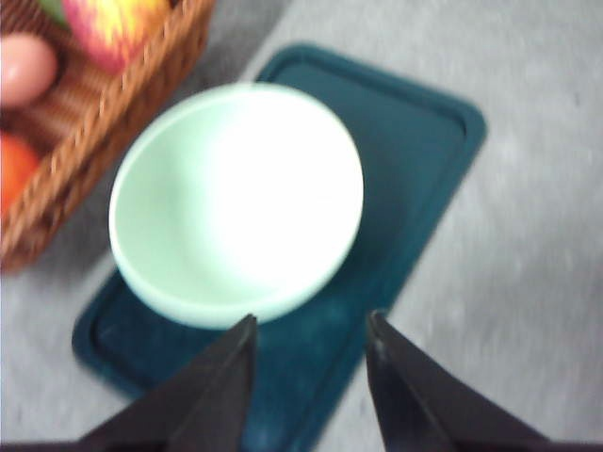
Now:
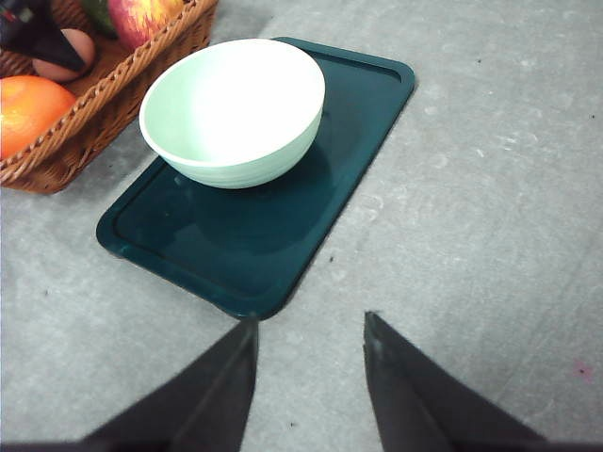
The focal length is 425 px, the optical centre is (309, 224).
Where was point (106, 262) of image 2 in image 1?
[87, 381]
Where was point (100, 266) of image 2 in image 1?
[78, 388]
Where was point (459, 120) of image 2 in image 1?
[543, 200]
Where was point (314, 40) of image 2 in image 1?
[347, 48]
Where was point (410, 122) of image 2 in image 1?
[474, 197]
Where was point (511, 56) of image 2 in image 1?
out of view
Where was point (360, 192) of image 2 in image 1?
[401, 308]
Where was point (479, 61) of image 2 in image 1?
[577, 99]
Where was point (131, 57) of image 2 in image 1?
[97, 109]
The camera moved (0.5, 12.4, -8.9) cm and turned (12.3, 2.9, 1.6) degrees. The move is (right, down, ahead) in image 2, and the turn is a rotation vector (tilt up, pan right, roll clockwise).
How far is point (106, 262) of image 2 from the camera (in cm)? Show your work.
In image 1: (87, 381)
Lens distortion: small
Corrected for the turn = (87, 381) rotated by (-12.3, -2.9, -1.6) degrees = (37, 510)
Shift in y = 510 - 262 = 248 px
Pixels from centre = 510 - 224 = 286 px
Depth = (focal length * move down - pixels from centre * move ahead) / shift = (425 * 12.4 - 286 * (-8.9)) / 248 = (5270 - (-2545.4)) / 248 = 7815.4 / 248 = 31.5 cm
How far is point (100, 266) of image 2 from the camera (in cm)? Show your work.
In image 1: (78, 388)
Lens distortion: small
Corrected for the turn = (78, 388) rotated by (-12.3, -2.9, -1.6) degrees = (25, 520)
Shift in y = 520 - 266 = 254 px
Pixels from centre = 520 - 224 = 296 px
Depth = (focal length * move down - pixels from centre * move ahead) / shift = (425 * 12.4 - 296 * (-8.9)) / 254 = (5270 - (-2634.4)) / 254 = 7904.4 / 254 = 31.1 cm
